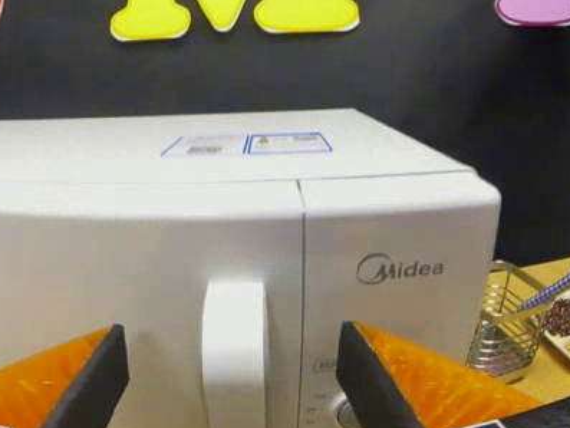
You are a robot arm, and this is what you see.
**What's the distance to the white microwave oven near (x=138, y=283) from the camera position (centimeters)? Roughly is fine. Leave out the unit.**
15

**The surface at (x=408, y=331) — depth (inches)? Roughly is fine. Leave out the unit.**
7

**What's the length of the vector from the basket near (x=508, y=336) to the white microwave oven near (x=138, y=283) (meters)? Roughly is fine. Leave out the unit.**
0.31

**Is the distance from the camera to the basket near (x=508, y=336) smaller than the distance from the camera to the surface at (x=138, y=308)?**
no

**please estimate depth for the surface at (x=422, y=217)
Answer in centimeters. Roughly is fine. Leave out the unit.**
15

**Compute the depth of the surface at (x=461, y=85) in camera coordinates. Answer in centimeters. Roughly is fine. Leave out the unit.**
60

